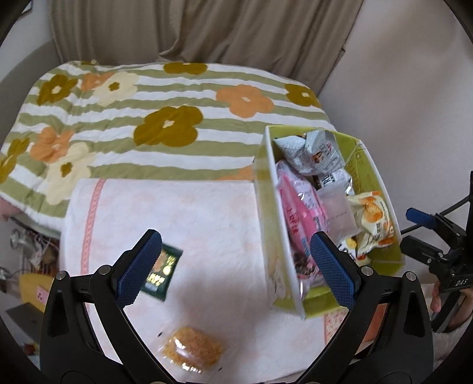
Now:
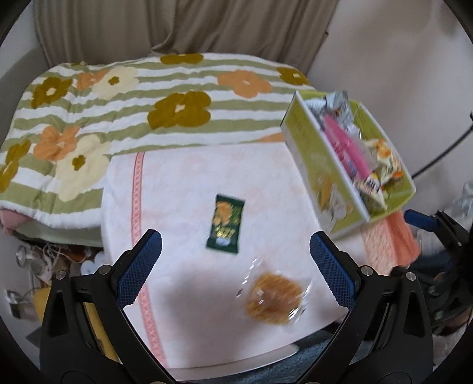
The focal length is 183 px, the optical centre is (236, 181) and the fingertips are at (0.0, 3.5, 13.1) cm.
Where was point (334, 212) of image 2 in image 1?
[276, 287]
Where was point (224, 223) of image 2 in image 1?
[155, 271]
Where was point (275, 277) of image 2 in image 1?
[195, 333]
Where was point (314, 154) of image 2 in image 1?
[269, 215]
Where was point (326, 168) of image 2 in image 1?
[275, 238]
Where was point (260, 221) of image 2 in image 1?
[195, 275]
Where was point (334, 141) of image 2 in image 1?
[290, 206]
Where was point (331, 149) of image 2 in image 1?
[282, 217]
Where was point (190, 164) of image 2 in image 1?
[140, 200]
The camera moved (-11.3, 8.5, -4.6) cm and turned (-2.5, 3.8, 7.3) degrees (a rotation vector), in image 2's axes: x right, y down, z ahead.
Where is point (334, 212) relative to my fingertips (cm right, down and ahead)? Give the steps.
In image 1: (276, 287)
Lens distortion: too large to triangulate
Estimated depth ≈ 29.6 cm
Right of the camera ≈ 17.8 cm
Down from the camera ≈ 5.7 cm
From the fingertips = (right, down, depth) − fingertips = (17.8, 5.7, 29.6) − (0.0, 3.5, 13.1) = (17.8, 2.2, 16.5) cm
Would closing now pinch that exact spot? no
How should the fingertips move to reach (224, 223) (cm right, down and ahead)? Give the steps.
In image 1: (155, 271)
Lens distortion: too large to triangulate
Estimated depth ≈ 30.7 cm
Right of the camera ≈ -2.0 cm
Down from the camera ≈ 7.3 cm
From the fingertips = (right, down, depth) − fingertips = (-2.0, 7.3, 30.7) − (0.0, 3.5, 13.1) = (-2.0, 3.8, 17.6) cm
Would closing now pinch that exact spot? no
